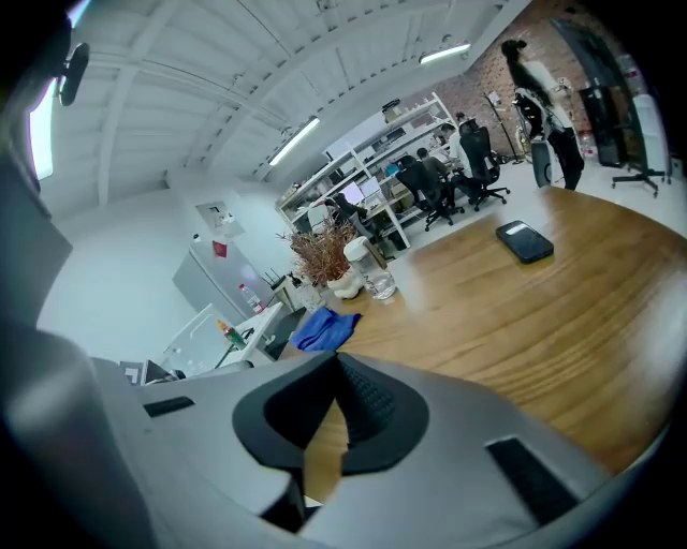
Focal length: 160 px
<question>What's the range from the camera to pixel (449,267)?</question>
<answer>0.35 meters</answer>
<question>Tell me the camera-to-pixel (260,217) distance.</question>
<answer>2.76 meters</answer>
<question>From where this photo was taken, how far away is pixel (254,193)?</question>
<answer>2.94 meters</answer>
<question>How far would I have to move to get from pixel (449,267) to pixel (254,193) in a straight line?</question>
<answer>3.71 meters</answer>
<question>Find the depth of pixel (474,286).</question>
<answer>0.26 meters</answer>
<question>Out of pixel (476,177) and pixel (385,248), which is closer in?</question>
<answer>pixel (476,177)</answer>
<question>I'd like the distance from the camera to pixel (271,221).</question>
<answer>2.99 meters</answer>
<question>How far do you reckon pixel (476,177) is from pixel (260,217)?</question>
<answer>3.53 meters</answer>
